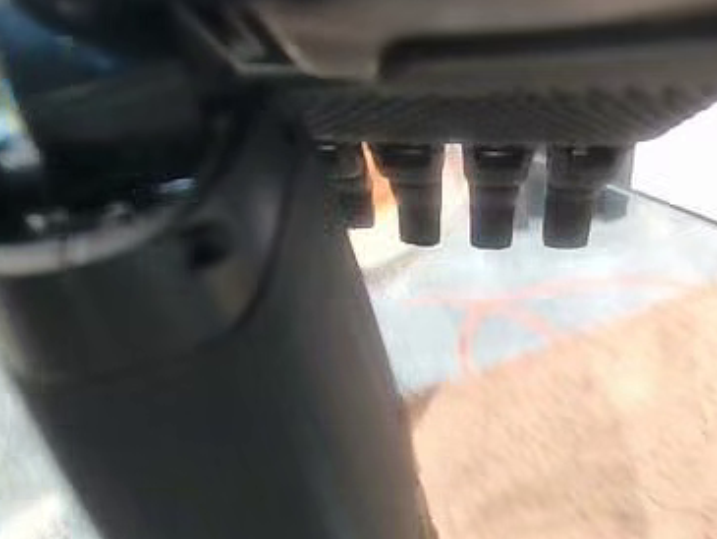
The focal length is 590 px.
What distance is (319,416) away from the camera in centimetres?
5.9

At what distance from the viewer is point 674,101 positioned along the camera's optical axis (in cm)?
6.2

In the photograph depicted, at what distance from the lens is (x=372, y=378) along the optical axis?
0.065m

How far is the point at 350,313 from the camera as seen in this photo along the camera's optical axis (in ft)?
0.205

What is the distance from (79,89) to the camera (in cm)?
5.1

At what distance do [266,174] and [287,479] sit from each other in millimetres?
29

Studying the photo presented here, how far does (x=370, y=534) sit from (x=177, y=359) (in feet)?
0.101

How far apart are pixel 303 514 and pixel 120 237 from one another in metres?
0.032

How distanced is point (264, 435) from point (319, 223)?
21 mm

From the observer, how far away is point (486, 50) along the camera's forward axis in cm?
5.3

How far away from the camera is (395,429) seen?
70mm

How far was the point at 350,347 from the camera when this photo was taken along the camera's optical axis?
2.43 inches

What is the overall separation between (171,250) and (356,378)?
0.077ft

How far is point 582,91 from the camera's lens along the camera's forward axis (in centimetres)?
6.1

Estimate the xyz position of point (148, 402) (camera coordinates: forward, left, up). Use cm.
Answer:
(5.3, 1.7, -1.1)

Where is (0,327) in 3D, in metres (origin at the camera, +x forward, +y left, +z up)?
(0.051, 0.028, -0.005)

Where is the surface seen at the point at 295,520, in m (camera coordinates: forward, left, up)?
(0.061, 0.006, -0.025)

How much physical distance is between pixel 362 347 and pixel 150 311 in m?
0.023
